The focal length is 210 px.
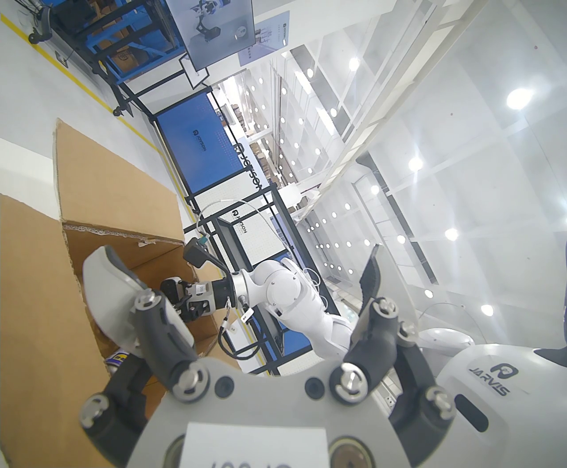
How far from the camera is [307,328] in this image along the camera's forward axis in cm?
43.7

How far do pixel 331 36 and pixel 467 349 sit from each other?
206.32 inches

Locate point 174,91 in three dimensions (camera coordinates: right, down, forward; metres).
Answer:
(-1.469, -2.224, 3.110)

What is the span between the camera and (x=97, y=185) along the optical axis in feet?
0.87

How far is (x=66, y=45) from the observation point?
1718mm

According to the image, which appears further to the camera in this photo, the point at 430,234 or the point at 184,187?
the point at 430,234

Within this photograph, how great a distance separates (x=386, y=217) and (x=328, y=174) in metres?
1.76

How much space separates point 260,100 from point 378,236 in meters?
4.45

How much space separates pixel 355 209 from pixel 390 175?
142.0 cm

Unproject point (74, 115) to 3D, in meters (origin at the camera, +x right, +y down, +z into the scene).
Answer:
(-1.557, -0.970, 1.551)

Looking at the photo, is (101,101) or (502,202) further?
(502,202)

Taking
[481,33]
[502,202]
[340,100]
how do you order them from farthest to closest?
[340,100], [502,202], [481,33]

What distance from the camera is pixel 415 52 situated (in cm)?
299.6

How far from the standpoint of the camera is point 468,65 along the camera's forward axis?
9.026ft

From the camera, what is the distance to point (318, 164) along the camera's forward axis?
18.477 ft

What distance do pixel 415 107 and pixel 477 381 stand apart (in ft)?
15.67

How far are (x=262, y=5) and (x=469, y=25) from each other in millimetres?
2845

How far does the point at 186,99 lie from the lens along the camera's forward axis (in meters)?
3.31

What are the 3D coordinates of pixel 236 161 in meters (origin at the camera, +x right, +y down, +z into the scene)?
(-0.534, -1.176, 3.283)

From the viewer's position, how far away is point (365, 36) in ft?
11.18

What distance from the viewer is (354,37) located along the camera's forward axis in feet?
11.56

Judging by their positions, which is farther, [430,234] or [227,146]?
[430,234]

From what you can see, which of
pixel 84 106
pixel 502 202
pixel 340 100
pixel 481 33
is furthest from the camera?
pixel 340 100
